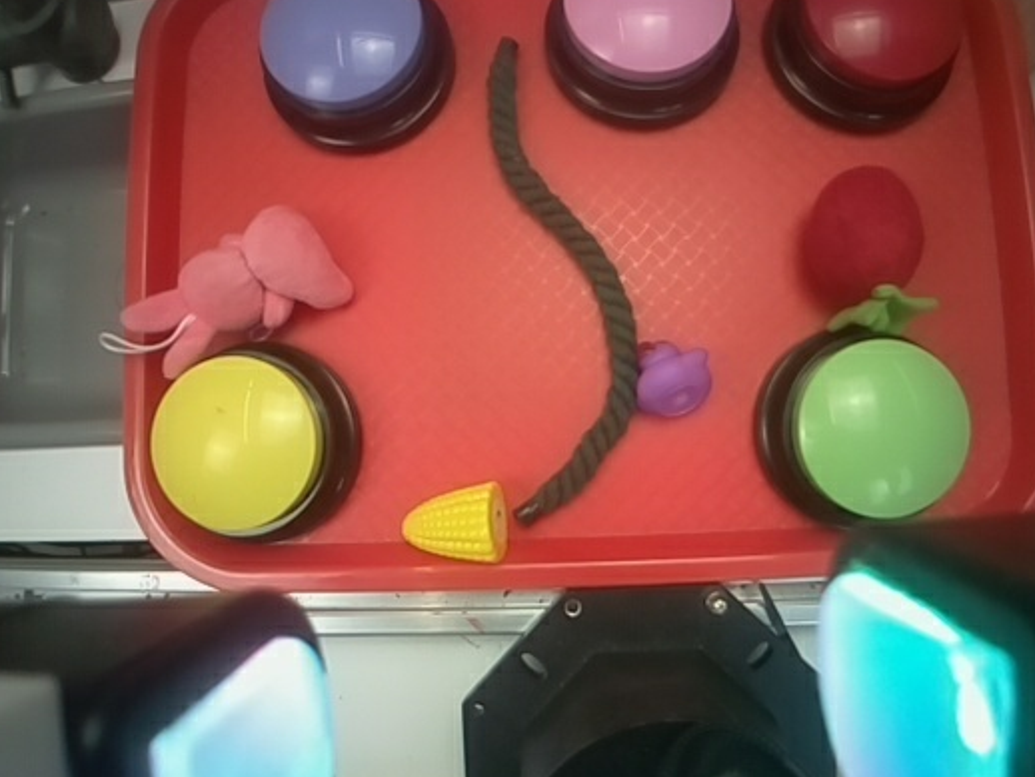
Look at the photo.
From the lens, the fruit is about 25.8 cm away.
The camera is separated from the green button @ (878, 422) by 25.3 cm.
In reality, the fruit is 4.9 cm wide.
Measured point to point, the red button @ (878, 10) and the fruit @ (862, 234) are 9.9 cm apart.
